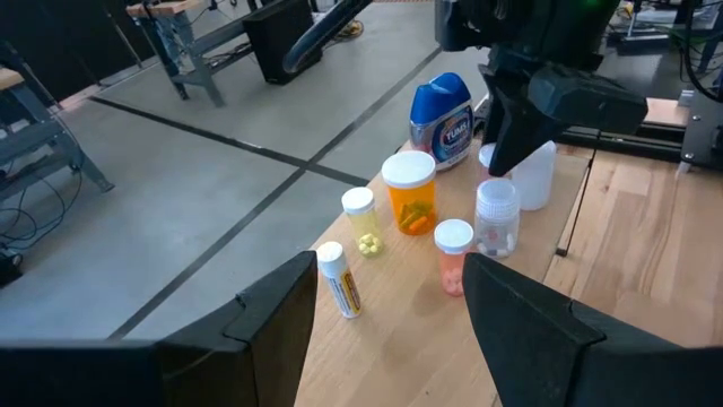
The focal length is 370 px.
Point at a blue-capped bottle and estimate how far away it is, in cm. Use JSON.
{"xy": [441, 118], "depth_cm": 35.5}
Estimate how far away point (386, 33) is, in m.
3.649
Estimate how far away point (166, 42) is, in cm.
303.7
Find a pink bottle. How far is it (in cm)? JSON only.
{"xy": [453, 232], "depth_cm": 25.5}
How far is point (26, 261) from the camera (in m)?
2.108
